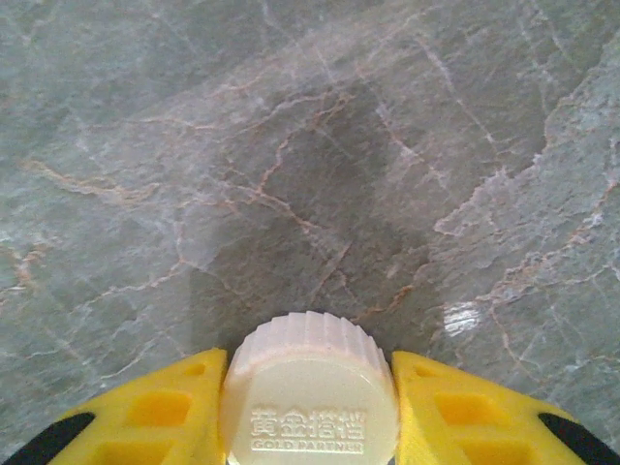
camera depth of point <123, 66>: 3.1 inches
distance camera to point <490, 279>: 3.5 inches
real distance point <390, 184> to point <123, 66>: 2.5 inches
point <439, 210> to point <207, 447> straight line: 2.6 inches
